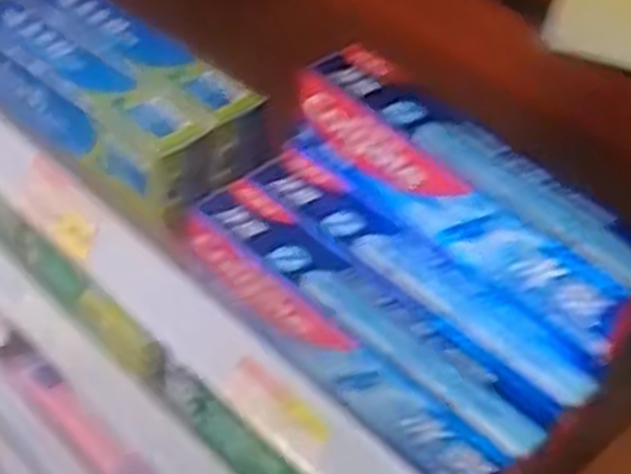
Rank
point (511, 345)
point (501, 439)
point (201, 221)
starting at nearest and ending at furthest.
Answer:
point (501, 439)
point (511, 345)
point (201, 221)

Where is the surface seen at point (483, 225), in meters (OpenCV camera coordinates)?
(0.077, -0.005, 0.450)

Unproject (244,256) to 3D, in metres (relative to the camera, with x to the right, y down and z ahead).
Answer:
(-0.036, 0.010, 0.474)

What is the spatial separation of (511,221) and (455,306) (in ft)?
0.16

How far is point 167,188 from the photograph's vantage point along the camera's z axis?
1.729ft

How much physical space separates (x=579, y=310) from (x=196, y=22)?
690 millimetres

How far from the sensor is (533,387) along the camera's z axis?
42.8 centimetres

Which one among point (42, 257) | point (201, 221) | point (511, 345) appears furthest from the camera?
point (42, 257)

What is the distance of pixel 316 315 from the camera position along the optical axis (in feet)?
1.49

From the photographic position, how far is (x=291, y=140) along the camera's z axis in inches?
21.04

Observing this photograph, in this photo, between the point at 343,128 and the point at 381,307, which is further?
the point at 343,128

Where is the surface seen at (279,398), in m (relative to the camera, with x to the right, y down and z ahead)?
(-0.018, 0.083, 0.481)

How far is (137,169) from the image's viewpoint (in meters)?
0.53

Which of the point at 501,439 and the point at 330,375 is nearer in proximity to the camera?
the point at 501,439

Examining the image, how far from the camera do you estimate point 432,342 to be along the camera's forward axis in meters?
0.43

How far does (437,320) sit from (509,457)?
7.4 centimetres

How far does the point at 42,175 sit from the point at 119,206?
0.07 meters

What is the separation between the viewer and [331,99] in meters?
0.50

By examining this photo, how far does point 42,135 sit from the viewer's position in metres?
0.59

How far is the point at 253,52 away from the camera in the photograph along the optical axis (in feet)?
3.45

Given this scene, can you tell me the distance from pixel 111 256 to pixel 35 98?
109 mm

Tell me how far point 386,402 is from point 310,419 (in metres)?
0.05
